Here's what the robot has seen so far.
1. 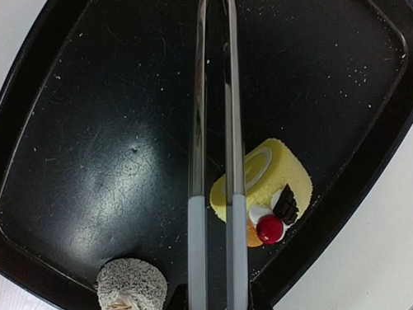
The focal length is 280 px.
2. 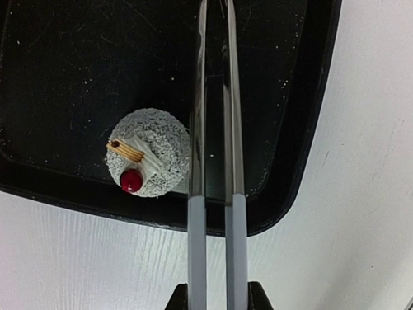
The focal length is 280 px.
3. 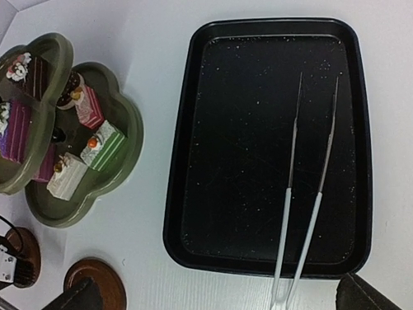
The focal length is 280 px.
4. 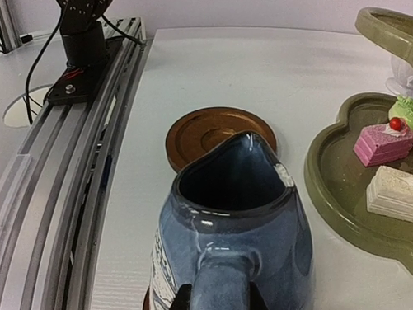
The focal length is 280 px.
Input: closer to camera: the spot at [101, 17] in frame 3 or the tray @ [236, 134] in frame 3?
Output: The tray @ [236, 134] in frame 3 is nearer the lens.
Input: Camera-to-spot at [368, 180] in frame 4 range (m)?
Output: Close to 0.24 m.
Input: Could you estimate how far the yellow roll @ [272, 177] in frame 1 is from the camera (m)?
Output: Estimated at 0.15 m.
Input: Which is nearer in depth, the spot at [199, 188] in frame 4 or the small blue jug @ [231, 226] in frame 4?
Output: The small blue jug @ [231, 226] in frame 4 is closest.
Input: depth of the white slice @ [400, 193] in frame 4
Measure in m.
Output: I'd say 0.19 m.
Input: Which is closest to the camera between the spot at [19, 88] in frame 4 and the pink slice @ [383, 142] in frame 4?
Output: The pink slice @ [383, 142] in frame 4, I think.
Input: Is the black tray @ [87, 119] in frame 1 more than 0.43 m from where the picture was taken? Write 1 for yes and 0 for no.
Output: 0
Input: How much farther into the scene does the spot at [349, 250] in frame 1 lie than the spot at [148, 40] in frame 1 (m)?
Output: My estimate is 0.06 m.
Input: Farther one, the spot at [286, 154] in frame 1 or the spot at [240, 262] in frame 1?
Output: Probably the spot at [286, 154] in frame 1.
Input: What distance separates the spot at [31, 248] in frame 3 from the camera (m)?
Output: It's 0.40 m away.
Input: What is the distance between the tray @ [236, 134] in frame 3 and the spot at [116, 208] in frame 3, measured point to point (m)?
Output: About 0.19 m.
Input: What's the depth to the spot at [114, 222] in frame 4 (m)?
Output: The depth is 0.22 m.
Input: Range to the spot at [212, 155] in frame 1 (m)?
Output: 0.19 m or so.
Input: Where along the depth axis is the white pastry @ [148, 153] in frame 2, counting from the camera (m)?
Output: I'd estimate 0.16 m.
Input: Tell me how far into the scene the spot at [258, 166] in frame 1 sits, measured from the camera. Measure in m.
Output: Maybe 0.16 m.
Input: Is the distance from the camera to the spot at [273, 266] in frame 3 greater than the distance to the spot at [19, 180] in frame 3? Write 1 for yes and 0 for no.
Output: 1
